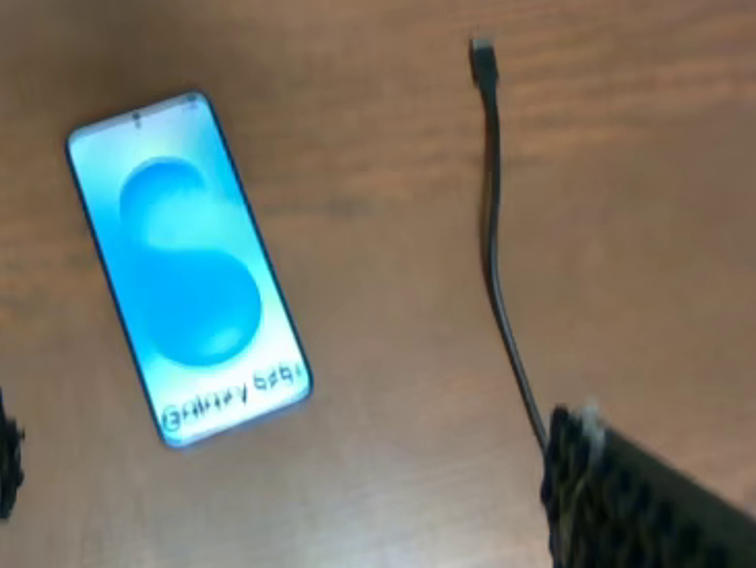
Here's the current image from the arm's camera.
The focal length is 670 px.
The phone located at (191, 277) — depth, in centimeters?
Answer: About 32 cm
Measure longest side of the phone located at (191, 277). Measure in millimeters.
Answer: About 158 mm
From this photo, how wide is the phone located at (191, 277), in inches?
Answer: About 3 in
